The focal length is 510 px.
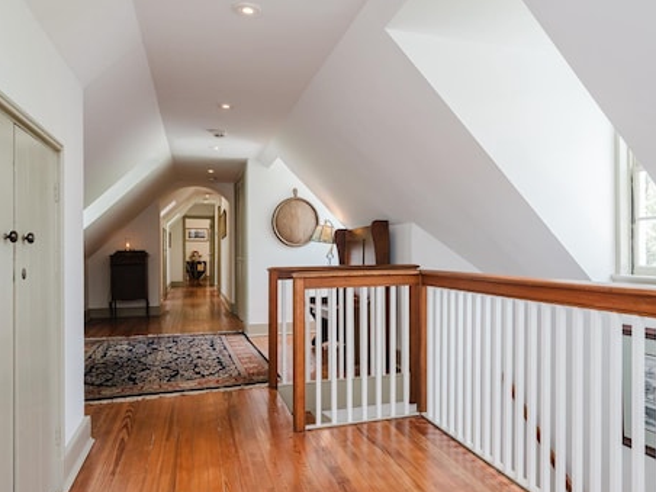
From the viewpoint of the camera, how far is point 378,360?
3.04 metres

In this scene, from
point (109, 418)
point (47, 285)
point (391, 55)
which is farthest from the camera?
point (109, 418)

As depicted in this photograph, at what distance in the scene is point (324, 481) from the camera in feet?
7.46

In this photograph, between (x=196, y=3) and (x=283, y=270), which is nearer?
(x=196, y=3)

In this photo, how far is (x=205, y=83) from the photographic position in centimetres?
383

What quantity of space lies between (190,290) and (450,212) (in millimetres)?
10921

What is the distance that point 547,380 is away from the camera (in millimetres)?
1990

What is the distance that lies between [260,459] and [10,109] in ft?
5.99

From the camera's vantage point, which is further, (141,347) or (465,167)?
(141,347)

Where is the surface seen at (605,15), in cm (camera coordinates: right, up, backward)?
(95, 79, -168)

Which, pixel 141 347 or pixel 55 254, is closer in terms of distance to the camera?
pixel 55 254

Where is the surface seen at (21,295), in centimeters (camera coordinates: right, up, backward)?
(-109, -18, -195)

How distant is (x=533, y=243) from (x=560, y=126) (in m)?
0.72

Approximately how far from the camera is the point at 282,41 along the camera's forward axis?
303cm

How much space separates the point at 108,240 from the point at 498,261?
6764 millimetres

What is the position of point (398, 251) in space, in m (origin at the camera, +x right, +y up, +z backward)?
(0.67, -0.06, -4.80)

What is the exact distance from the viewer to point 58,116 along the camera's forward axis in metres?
2.45

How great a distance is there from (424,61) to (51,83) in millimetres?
1704

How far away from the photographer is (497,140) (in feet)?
9.04

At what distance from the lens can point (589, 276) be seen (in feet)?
9.78

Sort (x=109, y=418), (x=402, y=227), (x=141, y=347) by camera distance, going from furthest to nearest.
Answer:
(x=141, y=347) → (x=402, y=227) → (x=109, y=418)

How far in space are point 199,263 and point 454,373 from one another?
1468 cm

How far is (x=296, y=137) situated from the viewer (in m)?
4.99
